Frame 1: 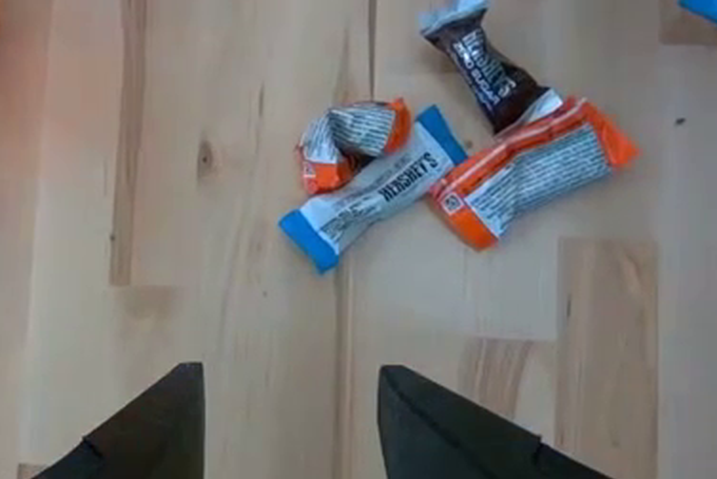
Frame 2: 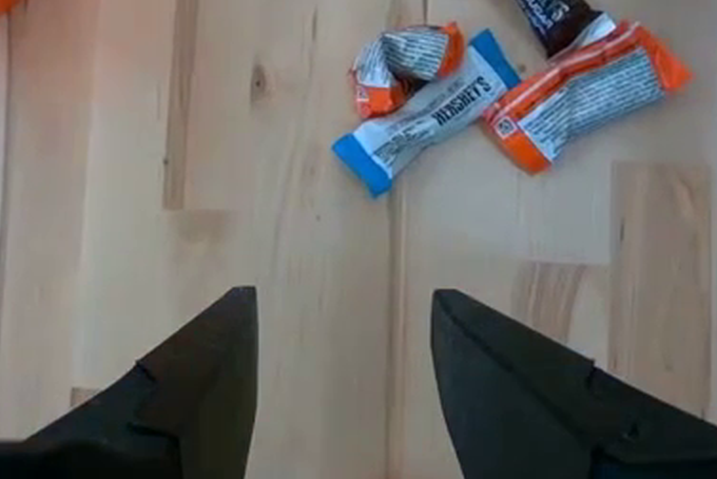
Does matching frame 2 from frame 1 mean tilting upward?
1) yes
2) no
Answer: 2
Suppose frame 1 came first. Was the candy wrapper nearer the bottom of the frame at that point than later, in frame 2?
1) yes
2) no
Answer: 1
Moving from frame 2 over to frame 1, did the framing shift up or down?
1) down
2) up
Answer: 2
